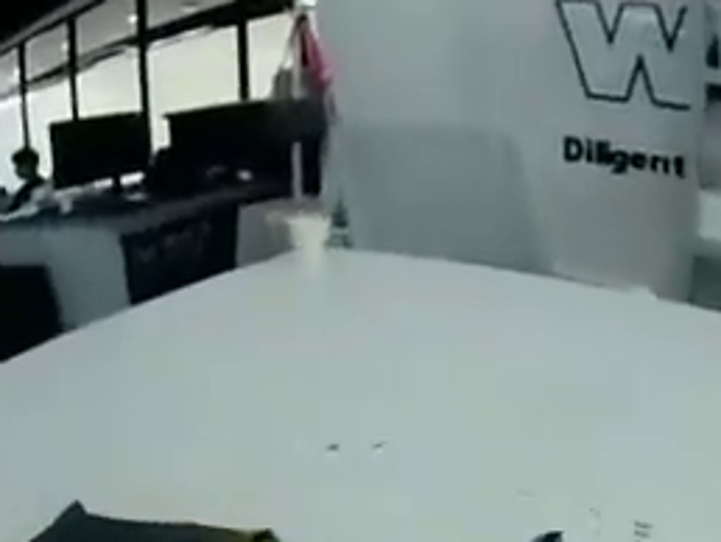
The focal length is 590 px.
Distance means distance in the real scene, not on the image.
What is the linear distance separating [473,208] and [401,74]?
4.995 feet

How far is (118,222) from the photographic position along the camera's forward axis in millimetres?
2087

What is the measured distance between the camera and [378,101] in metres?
2.63

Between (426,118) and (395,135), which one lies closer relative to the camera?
(395,135)

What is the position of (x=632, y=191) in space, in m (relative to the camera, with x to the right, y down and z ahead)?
(1.117, -0.385, 2.289)

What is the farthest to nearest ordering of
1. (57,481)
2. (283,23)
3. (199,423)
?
(283,23), (199,423), (57,481)

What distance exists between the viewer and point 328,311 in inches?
29.36

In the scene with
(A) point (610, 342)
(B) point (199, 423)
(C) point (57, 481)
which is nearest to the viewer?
(C) point (57, 481)

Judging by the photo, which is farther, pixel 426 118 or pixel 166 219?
pixel 426 118

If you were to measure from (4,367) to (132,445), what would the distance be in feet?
1.03

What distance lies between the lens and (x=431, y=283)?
0.87 m

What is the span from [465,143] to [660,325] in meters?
0.70

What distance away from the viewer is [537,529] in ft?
1.06

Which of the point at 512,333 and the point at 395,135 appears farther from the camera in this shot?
the point at 395,135

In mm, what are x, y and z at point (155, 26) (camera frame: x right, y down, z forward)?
(-1508, -1957, 4091)

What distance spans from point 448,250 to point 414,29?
1674 mm

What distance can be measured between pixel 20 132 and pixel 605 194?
5214 mm

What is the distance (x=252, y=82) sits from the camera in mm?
3768

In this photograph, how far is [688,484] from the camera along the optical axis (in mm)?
360

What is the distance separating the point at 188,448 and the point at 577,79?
2.38 m

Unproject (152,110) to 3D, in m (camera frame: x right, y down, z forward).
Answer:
(-1.557, -1.309, 4.276)

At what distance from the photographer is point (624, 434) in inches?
17.08

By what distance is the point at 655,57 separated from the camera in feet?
7.00
